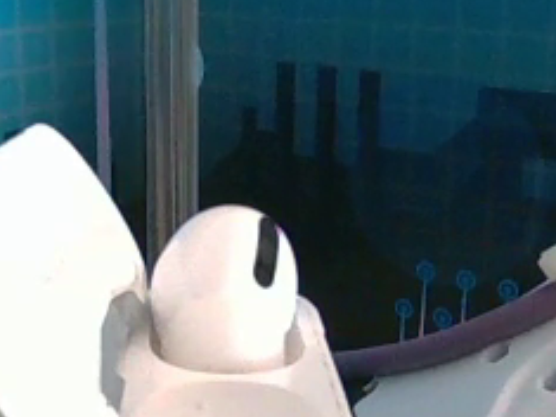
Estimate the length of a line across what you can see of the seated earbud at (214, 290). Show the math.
Real size ~ 1.4 cm
Opposite edges: (150, 290), (296, 290)
Size in the image = 296 - 150 = 146 px
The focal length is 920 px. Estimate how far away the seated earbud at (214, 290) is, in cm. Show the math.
Distance from the camera = focal length * real size / size in the image = 920 * 1.4 / 146 = 8.8 cm
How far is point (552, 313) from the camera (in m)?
0.21
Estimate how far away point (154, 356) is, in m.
0.08
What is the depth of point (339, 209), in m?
0.84
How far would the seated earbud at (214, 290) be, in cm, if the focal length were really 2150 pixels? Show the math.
Distance from the camera = focal length * real size / size in the image = 2150 * 1.4 / 146 = 20.6 cm
